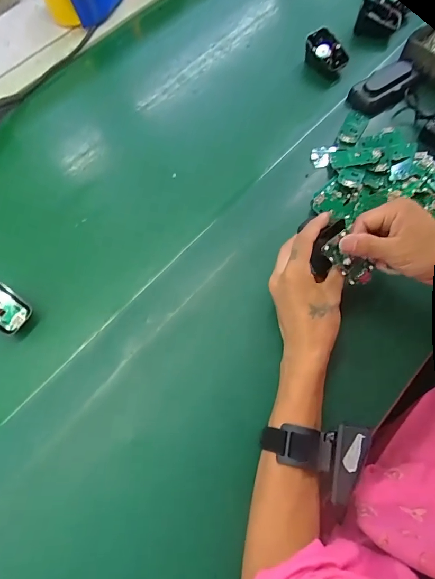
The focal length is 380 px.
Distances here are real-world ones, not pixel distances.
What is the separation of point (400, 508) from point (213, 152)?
2.634 ft

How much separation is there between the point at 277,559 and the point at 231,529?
18.8 cm

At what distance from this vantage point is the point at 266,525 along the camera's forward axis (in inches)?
13.03

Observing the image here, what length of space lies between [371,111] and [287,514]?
0.539 m

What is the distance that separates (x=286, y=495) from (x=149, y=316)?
0.792 ft

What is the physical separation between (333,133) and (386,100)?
102 millimetres

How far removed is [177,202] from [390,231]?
0.695 meters

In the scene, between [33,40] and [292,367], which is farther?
[33,40]

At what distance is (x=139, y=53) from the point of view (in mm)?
693

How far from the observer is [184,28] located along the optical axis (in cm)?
68.7

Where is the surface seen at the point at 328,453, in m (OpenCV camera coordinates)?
(0.102, 0.151, 0.351)

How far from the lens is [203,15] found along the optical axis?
2.287 ft

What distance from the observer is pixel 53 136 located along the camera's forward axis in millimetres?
648

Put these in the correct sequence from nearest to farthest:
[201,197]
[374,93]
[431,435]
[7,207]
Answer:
[431,435] → [374,93] → [7,207] → [201,197]

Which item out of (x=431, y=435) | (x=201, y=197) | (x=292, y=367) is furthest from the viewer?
(x=201, y=197)

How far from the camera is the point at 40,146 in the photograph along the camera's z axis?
2.082 feet

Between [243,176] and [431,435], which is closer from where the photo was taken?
[431,435]

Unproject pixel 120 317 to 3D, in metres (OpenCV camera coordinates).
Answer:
(-0.115, 0.033, 0.450)

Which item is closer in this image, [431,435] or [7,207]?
[431,435]

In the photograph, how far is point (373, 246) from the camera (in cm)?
38.1

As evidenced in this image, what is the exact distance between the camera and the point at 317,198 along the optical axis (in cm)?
49.3

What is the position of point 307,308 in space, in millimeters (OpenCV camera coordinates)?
(89, 19, 378)

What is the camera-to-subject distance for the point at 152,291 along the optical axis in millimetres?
455
